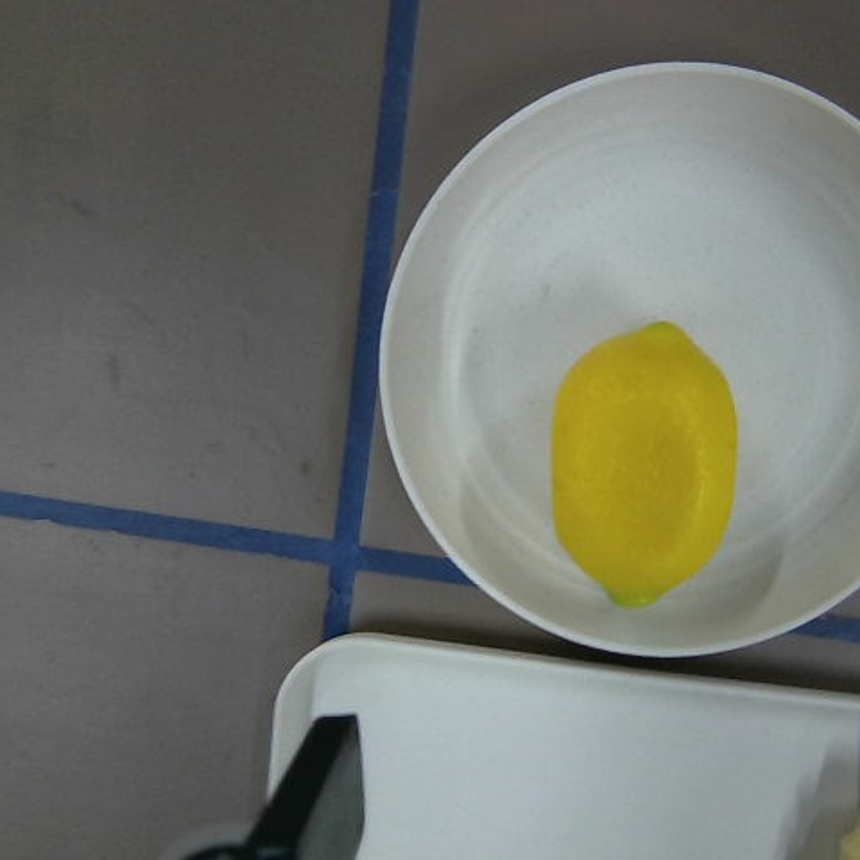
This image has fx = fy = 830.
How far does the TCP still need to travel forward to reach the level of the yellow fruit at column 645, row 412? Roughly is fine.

Approximately 10 cm

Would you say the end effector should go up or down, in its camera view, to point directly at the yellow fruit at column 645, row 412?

Up

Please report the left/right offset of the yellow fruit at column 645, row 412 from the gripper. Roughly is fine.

Right 2 cm

